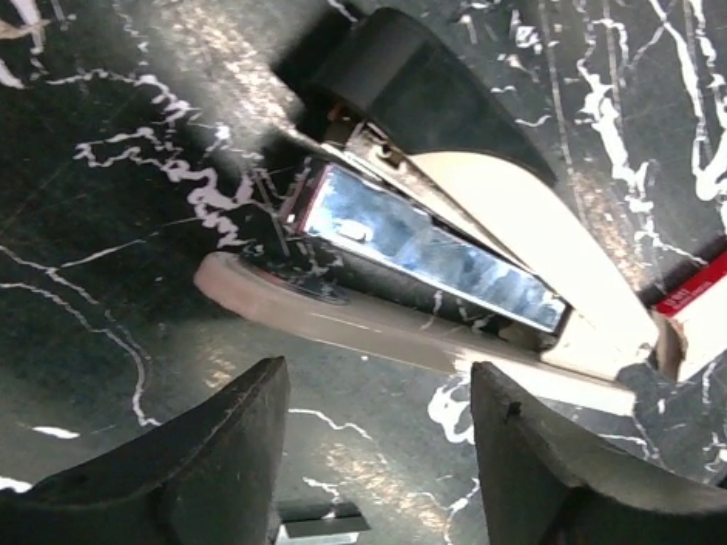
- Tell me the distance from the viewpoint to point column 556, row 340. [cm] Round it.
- 18 cm from the camera.
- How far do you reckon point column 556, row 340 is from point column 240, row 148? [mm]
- The distance is about 107 mm.
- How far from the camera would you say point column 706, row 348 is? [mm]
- Roughly 245 mm from the viewpoint.
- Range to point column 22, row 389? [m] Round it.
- 0.15 m.
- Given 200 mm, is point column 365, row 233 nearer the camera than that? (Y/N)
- Y.
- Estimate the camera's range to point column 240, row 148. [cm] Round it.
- About 15 cm from the camera.
